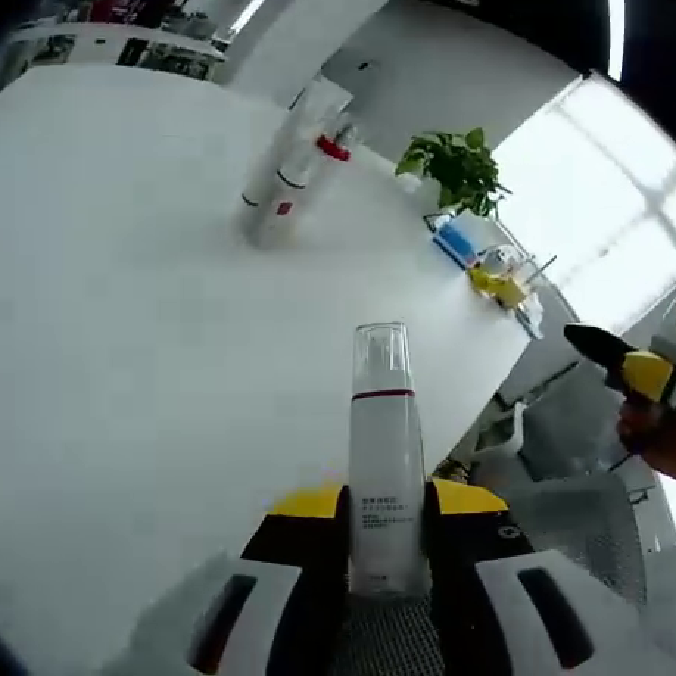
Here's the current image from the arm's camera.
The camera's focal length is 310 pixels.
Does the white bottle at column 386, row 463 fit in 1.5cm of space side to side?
no

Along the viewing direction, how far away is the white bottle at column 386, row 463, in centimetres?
10.0cm

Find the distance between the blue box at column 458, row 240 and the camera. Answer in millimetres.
866mm

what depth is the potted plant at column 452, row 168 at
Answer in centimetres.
92.9cm

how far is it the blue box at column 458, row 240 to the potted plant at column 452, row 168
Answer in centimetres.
30.0cm

